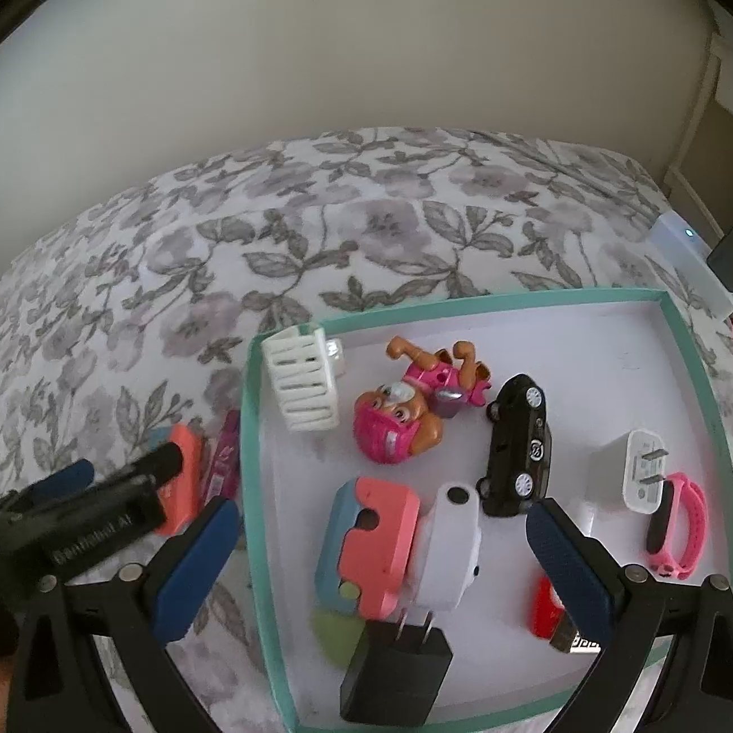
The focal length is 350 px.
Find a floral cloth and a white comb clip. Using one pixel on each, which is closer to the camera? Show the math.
Floral cloth: pixel (124, 322), depth ~ 25.1 cm
White comb clip: pixel (300, 362), depth ~ 15.8 cm
Depths: 15.8 < 25.1
Closer: white comb clip
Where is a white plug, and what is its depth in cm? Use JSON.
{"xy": [626, 469], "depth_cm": 13.1}
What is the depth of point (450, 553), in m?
0.12
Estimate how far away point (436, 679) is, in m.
0.12
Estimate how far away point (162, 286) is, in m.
0.26
